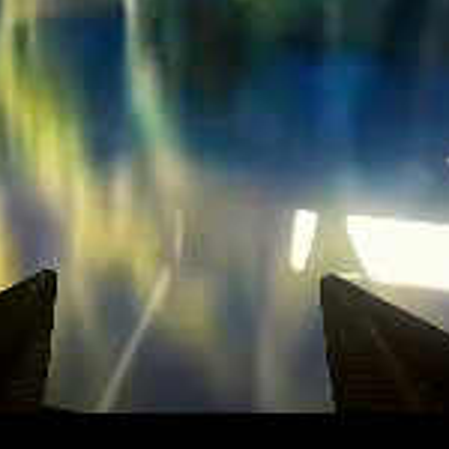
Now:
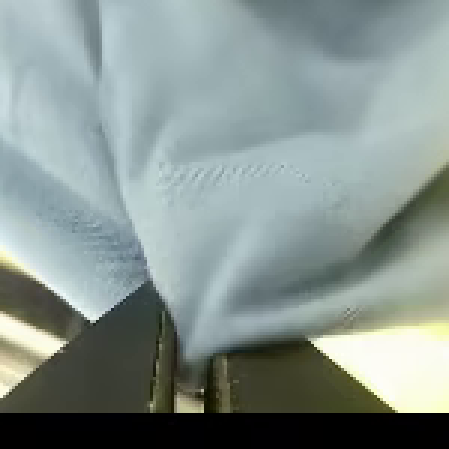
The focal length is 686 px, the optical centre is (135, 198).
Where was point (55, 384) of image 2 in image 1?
on the gripper
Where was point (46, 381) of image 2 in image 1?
on the gripper
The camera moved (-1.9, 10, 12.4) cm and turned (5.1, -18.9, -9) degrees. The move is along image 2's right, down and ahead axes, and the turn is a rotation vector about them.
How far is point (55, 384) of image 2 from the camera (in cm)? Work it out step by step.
In image 1: it moves with the camera, so can't triangulate
Depth by eye: about 11.0 cm
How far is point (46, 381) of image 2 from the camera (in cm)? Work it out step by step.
In image 1: it moves with the camera, so can't triangulate
Depth by eye: about 11.1 cm
